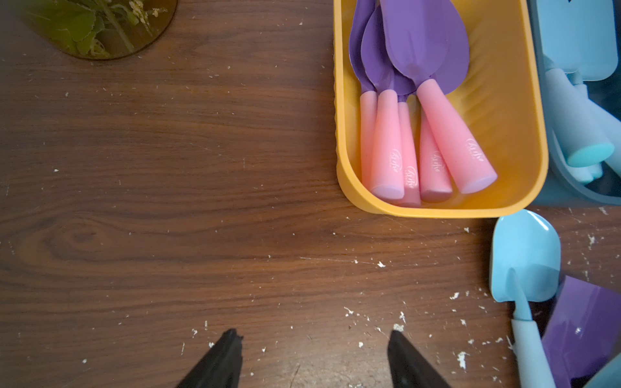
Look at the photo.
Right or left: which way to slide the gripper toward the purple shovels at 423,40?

From what I can see, right.

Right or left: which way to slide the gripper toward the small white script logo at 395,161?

From what I can see, right.

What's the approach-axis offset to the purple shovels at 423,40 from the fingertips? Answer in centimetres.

19.1cm more.

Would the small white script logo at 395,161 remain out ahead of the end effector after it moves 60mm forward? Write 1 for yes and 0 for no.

1

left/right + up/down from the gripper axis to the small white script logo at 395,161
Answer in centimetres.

It's 6.6cm right and 3.9cm up.

